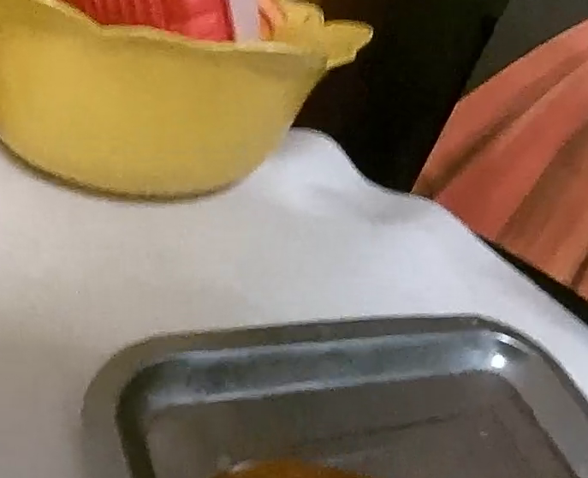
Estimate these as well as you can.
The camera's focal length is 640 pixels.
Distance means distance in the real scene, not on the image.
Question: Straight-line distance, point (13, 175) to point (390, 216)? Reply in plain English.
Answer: Approximately 22.2 centimeters.

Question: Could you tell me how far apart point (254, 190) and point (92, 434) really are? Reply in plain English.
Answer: It comes to 20.7 centimeters.

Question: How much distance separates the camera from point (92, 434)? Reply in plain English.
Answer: Somewhere near 17.5 centimeters.

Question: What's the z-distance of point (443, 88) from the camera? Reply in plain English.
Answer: 61.4 centimeters from the camera.

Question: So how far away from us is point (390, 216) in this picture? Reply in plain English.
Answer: Point (390, 216) sits about 39.3 centimeters away.

